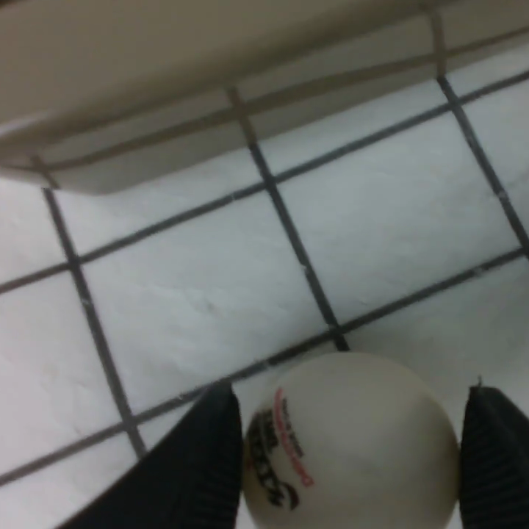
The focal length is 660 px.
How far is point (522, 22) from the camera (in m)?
0.151
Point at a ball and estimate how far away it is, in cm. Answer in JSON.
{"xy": [350, 441], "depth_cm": 10.5}
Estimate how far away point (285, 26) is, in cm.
6.7
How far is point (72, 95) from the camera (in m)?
0.065
